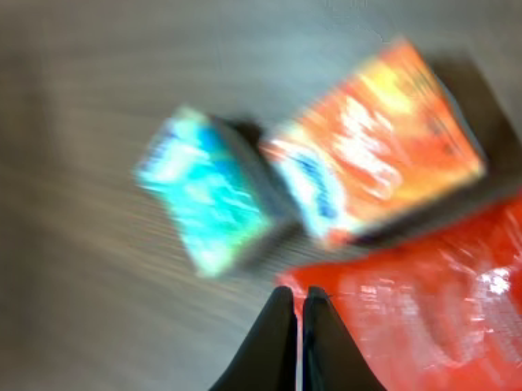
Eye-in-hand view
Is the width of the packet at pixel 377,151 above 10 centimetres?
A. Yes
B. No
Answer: B. No
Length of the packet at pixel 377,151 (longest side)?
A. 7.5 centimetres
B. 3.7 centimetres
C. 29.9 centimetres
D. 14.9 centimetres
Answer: A. 7.5 centimetres
